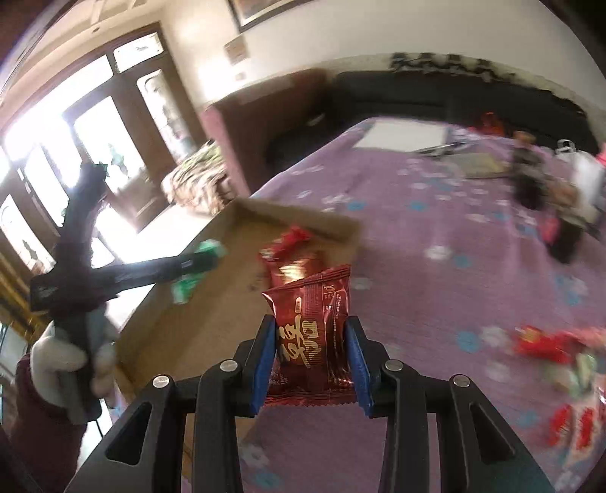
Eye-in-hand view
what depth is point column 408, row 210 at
Close to 28.7 centimeters.
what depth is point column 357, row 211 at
Close to 30.7 centimeters.
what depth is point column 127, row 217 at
Close to 222.9 centimeters.
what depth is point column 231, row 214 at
Close to 33.0 centimeters.
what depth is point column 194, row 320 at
Close to 24.4 centimeters.
